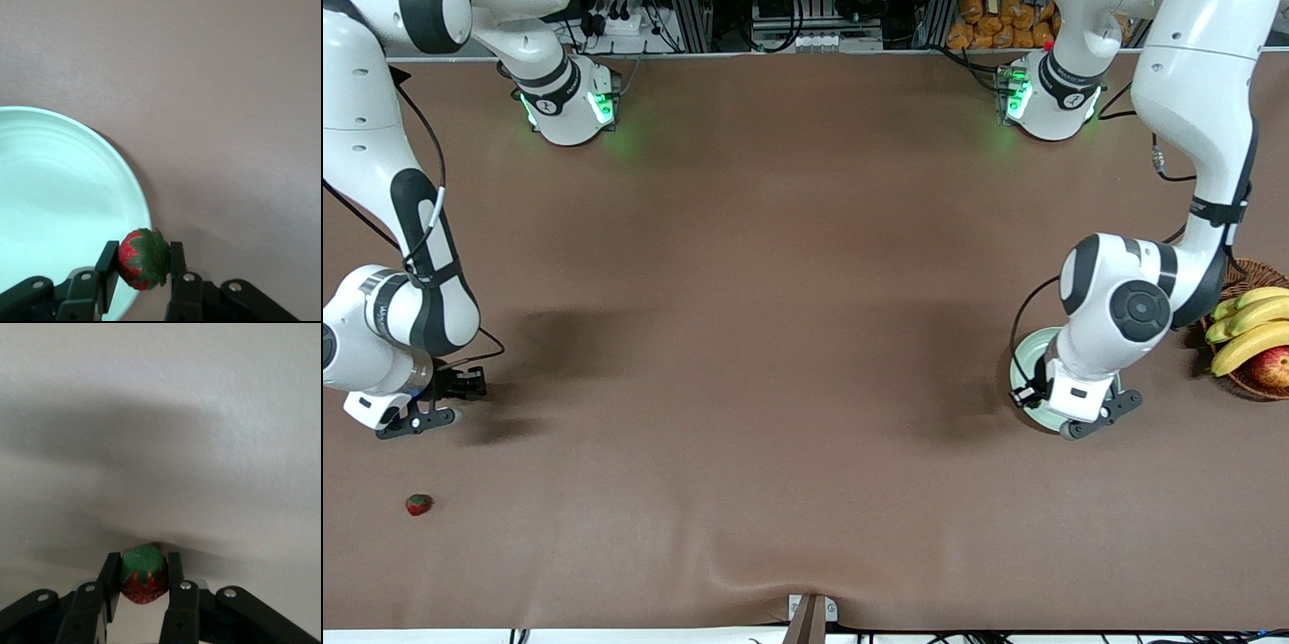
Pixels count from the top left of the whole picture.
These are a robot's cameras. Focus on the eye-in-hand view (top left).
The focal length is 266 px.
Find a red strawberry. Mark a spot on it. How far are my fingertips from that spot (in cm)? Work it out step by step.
Where the fingertips would meet: pixel (144, 266), depth ≈ 16.4 cm
Red strawberry: pixel (143, 258), depth ≈ 13.6 cm
Forward = object depth − fingertip depth = 13.6 − 16.4 = -2.8 cm
Right of the fingertips ≈ 0.1 cm
Down from the fingertips ≈ -1.5 cm
Distance = √(forward² + right² + down²) = √((-2.8)² + 0.1² + (-1.5)²) = 3.2 cm
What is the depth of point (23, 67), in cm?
21.5
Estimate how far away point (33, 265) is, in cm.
22.4
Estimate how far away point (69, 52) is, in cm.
21.4
